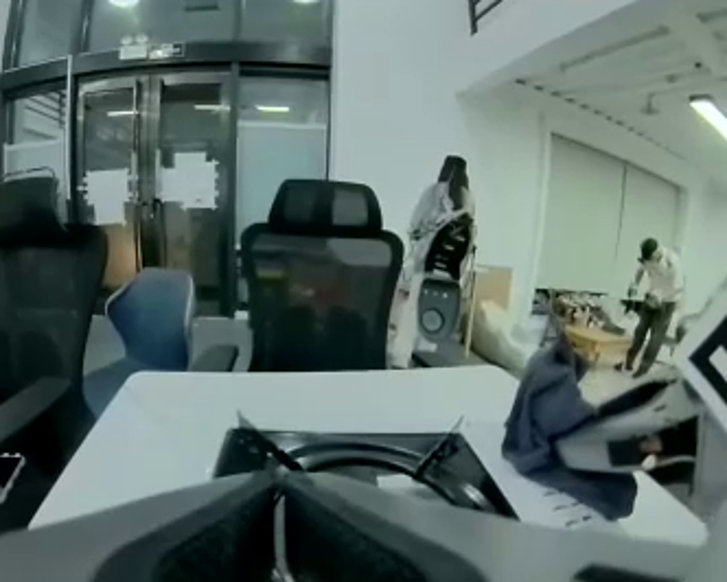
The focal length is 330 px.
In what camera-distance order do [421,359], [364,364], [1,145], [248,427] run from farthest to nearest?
[1,145], [364,364], [421,359], [248,427]

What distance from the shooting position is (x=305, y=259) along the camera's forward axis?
1.014 meters

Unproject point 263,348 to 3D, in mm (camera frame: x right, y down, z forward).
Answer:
(-305, 181, 978)

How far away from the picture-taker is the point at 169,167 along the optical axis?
2.673 m

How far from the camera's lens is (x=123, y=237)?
262.7cm

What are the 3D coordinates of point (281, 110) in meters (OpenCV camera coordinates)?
(-0.723, -1.769, 2.935)

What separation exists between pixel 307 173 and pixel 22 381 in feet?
9.734

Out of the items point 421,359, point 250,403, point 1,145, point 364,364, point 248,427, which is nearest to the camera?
point 248,427

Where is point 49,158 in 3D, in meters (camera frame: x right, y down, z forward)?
(-2.984, -1.416, 2.218)

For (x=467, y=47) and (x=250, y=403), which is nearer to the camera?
(x=250, y=403)

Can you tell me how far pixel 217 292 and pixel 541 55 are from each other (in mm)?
3450

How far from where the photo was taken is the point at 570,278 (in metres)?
4.022

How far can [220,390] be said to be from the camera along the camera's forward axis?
457 mm

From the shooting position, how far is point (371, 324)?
1.078m

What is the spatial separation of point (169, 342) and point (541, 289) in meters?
4.052

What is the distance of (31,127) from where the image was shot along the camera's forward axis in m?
2.127

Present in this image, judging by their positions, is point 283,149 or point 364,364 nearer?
point 364,364

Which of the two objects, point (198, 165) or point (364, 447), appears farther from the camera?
point (198, 165)

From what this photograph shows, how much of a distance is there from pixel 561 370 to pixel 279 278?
0.858 meters

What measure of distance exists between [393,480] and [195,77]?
3.554 metres

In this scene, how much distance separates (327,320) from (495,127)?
10.609 feet

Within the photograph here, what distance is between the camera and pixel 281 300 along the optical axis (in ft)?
3.264

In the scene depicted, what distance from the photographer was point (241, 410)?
42.0cm
